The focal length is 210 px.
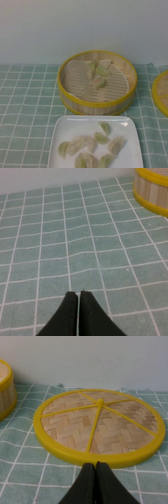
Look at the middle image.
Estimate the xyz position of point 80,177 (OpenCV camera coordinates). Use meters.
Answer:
(-0.010, -0.194, 0.551)

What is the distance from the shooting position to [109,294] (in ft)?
0.928

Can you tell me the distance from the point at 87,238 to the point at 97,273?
8.7 centimetres

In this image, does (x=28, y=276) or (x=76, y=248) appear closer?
(x=28, y=276)

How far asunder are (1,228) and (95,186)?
0.250 meters

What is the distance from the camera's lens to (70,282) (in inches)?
11.98

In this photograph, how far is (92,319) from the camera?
84mm

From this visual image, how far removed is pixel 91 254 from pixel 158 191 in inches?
6.74

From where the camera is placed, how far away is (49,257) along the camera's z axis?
1.149ft

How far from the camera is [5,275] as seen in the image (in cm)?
32.7

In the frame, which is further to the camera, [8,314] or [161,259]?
[161,259]

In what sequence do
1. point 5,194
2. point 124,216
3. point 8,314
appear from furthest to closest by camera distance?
point 5,194
point 124,216
point 8,314

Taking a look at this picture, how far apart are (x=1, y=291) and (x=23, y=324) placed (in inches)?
2.83

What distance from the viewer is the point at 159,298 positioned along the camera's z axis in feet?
0.894

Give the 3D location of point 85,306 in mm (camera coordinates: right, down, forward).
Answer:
(0, 25, 96)

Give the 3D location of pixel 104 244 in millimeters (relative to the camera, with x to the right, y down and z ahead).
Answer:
(35, -12, 362)

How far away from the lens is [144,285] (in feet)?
0.948

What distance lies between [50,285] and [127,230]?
174 mm

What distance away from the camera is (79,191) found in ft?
1.721

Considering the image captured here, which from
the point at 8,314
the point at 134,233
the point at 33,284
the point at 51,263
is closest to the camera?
the point at 8,314

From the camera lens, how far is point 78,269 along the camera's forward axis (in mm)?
324

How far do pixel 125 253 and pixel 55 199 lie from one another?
0.250 metres

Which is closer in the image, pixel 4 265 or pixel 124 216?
pixel 4 265
